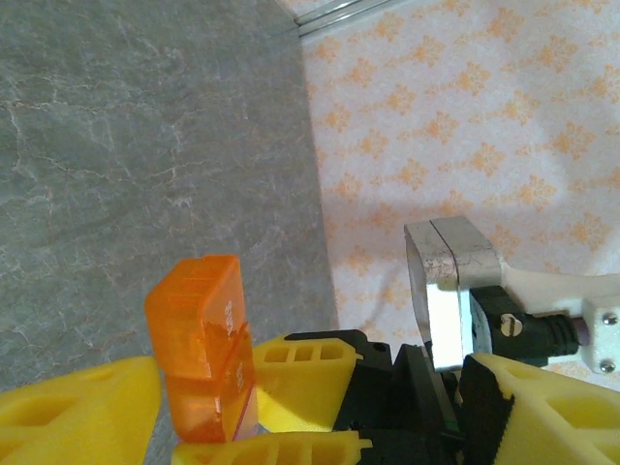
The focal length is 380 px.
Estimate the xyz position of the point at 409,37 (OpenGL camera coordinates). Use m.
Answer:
(0.189, 0.357, -0.689)

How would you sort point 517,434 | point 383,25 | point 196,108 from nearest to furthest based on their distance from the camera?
point 517,434 → point 196,108 → point 383,25

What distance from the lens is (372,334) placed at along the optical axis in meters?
0.714

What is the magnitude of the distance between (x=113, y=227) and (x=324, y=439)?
0.244 meters

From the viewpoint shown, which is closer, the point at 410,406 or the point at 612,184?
the point at 410,406

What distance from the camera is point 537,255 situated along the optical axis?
604 mm

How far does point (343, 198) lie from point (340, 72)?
0.816 feet

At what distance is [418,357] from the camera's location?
0.530 ft

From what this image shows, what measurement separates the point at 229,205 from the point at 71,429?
382 mm

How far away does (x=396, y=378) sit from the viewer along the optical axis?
0.161m

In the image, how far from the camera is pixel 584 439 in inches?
2.29

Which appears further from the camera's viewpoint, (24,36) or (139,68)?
(139,68)

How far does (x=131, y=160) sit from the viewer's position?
32.0 cm

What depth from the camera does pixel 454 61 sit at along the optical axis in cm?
65.6

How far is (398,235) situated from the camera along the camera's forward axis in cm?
69.6

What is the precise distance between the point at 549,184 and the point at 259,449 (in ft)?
2.093

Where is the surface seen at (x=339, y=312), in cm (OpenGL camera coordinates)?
(6.7, -15.4, -74.2)
